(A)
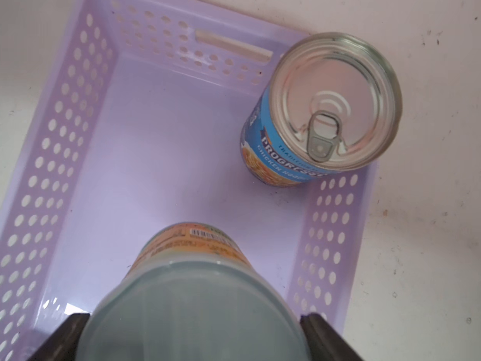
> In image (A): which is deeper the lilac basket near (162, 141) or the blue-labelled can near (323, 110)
The lilac basket.
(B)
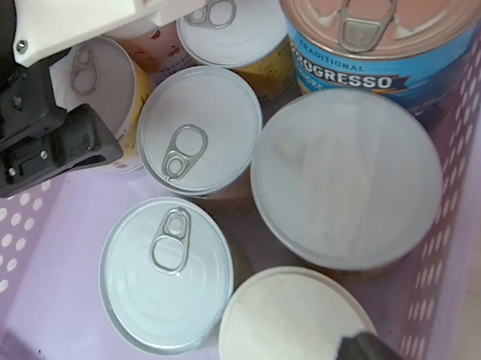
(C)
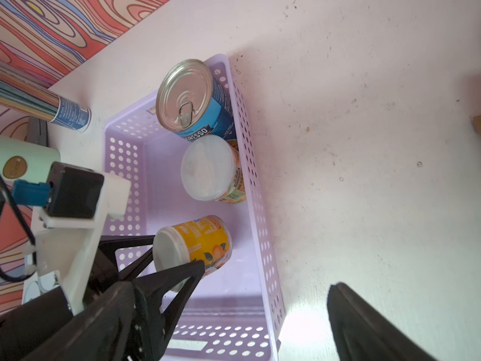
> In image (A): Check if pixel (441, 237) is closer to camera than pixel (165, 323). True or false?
False.
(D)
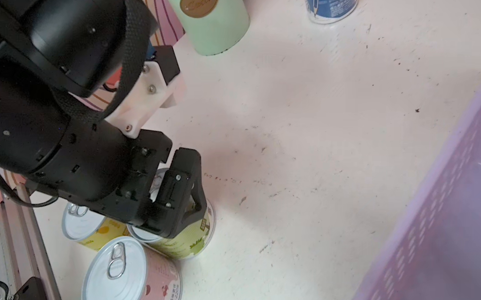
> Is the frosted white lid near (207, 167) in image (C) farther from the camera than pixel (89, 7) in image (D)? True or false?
True.
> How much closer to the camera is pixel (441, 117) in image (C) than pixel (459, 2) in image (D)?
13.9 centimetres.
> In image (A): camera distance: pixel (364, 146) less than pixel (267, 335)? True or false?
False.
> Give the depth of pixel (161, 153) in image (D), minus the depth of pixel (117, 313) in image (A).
14.5 centimetres.
